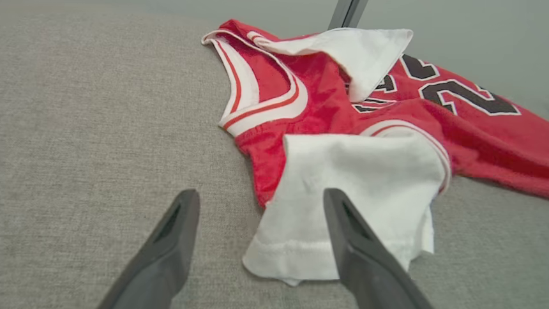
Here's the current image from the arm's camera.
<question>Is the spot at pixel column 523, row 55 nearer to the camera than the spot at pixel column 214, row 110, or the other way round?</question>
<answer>The spot at pixel column 214, row 110</answer>
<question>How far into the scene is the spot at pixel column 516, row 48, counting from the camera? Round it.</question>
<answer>81 cm</answer>
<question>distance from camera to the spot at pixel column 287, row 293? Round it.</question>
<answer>14 cm</answer>
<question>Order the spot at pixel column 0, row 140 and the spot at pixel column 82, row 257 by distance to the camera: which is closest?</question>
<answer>The spot at pixel column 82, row 257</answer>
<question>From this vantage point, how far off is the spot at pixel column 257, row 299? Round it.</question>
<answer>14 cm</answer>
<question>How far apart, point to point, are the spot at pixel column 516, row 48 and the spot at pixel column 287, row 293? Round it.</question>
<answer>96 cm</answer>
